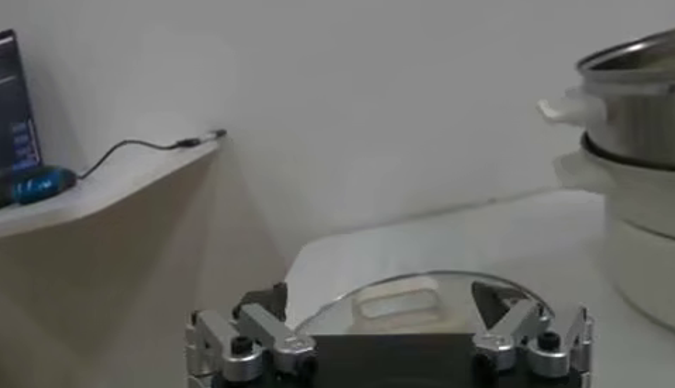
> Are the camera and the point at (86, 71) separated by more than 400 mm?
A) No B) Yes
B
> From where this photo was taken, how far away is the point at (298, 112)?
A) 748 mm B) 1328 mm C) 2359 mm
A
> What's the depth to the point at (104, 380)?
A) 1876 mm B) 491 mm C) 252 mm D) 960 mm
D
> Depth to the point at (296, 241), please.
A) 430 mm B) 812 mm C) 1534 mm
B
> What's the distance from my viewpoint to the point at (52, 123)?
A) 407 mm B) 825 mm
B
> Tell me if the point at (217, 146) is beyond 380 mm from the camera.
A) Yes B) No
A
